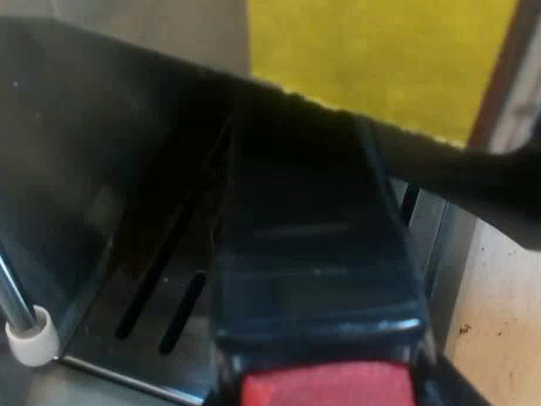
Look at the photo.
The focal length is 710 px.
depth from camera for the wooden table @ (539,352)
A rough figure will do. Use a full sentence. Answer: The image puts the wooden table @ (539,352) at a depth of 31 centimetres.
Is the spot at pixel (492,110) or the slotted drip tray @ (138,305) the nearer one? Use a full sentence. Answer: The spot at pixel (492,110) and the slotted drip tray @ (138,305) differ in depth, and the closer of them is the spot at pixel (492,110).
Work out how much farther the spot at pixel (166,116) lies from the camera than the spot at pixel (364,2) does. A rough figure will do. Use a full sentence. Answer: The range offset of the spot at pixel (166,116) beyond the spot at pixel (364,2) is 22 centimetres.
